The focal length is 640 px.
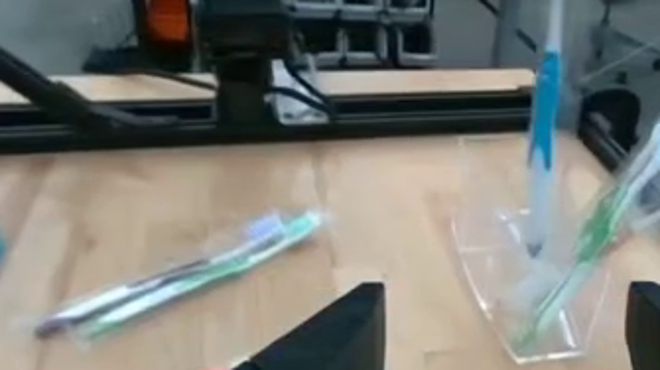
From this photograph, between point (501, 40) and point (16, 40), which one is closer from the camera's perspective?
point (501, 40)

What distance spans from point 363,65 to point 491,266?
1872 millimetres

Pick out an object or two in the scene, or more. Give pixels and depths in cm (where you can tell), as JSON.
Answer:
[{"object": "blue-handled toothbrush", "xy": [546, 97]}, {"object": "toothbrushing station", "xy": [546, 278], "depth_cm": 39.2}]

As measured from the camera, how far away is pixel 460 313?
1.492ft

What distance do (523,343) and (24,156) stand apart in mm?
489

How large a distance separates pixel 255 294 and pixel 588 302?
0.818 ft

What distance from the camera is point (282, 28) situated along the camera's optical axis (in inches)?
24.00

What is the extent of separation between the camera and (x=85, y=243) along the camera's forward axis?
534 millimetres

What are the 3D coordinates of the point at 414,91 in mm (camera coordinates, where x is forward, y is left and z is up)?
(757, -103, 112)

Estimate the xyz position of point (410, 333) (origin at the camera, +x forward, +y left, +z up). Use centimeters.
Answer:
(43.9, -5.7, -10.4)

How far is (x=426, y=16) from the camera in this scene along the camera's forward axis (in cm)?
226.3

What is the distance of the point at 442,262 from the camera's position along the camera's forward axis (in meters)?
0.50

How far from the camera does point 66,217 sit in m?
0.56

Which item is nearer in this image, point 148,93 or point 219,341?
point 219,341

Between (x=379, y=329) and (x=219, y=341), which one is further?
(x=219, y=341)

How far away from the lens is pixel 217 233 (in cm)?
54.1

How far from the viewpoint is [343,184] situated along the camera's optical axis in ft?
1.99

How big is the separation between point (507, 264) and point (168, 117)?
37.9 centimetres
